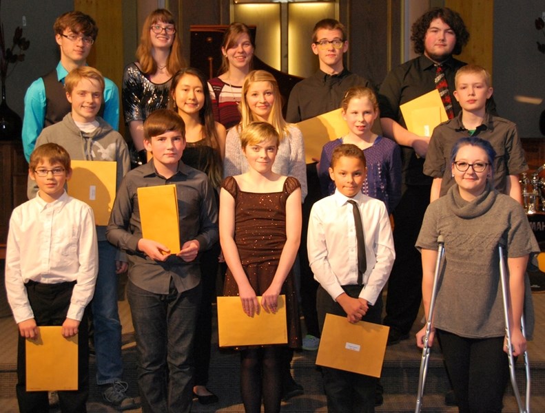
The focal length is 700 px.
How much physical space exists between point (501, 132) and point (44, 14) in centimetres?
559

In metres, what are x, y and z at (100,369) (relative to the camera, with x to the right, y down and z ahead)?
(-0.78, 0.74, 3.18)

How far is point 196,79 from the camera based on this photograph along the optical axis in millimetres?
3205

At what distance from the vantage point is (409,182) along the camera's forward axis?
356 cm

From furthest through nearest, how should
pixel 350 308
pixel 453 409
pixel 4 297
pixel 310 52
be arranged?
pixel 310 52 > pixel 4 297 > pixel 453 409 > pixel 350 308

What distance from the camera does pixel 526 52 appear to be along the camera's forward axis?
737cm

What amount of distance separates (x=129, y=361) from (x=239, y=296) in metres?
0.90

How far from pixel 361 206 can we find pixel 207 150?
30.9 inches

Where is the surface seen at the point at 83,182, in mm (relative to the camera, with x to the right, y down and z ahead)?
(-829, -104, 3082)

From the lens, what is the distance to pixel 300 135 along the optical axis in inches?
128

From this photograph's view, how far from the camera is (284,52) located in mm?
7258

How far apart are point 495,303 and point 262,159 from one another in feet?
3.49

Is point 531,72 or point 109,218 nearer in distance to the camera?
point 109,218

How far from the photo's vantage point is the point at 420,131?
347cm

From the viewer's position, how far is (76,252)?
9.51 feet

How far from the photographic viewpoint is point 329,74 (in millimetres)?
3602

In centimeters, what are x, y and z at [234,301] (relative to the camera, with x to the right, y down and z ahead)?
(-15, 38, 285)

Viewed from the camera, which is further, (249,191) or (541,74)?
(541,74)

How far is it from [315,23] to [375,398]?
5042 millimetres

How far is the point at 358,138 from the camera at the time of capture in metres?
3.26

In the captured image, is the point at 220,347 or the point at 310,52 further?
the point at 310,52

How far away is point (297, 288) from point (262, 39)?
14.9ft

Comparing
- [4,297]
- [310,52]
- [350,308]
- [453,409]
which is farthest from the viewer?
[310,52]
